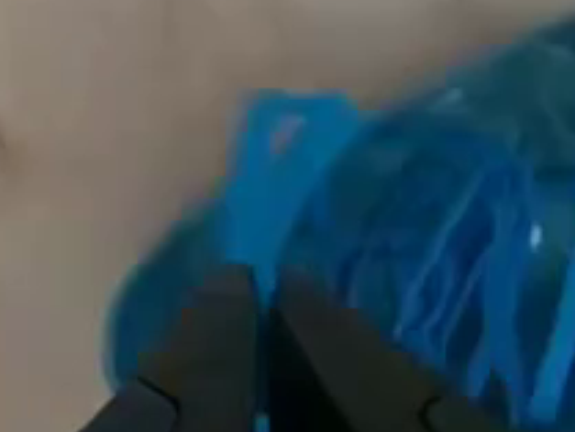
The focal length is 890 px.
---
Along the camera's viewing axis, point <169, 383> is 2.9 inches out.
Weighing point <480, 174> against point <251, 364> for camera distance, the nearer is point <251, 364>.
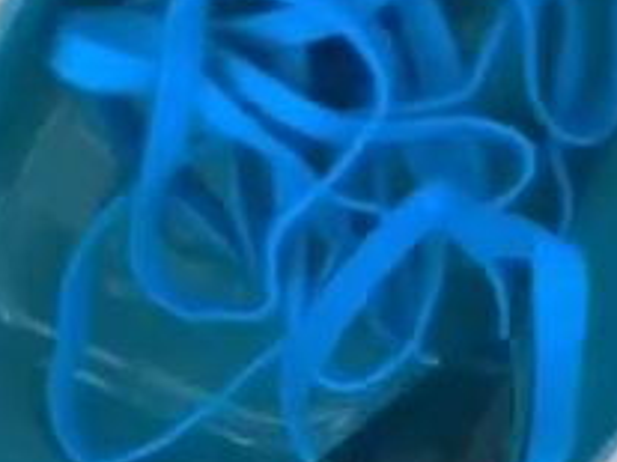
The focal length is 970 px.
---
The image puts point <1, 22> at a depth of 5.3 inches.
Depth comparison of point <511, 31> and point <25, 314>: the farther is point <25, 314>.
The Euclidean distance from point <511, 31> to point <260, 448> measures 4.0 inches.
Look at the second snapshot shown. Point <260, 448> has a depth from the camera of 8.1 inches.
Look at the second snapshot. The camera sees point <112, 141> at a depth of 7.1 inches.
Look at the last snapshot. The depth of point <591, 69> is 6.4 inches.
